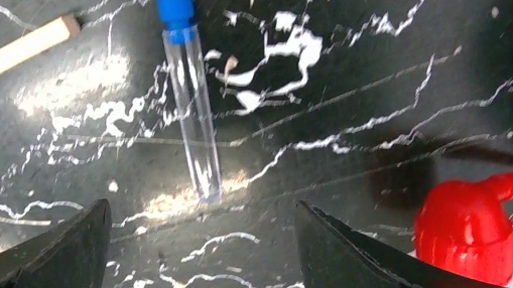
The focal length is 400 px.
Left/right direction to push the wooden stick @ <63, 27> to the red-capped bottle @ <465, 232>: right.
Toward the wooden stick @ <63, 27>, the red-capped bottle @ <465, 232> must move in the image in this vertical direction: up.
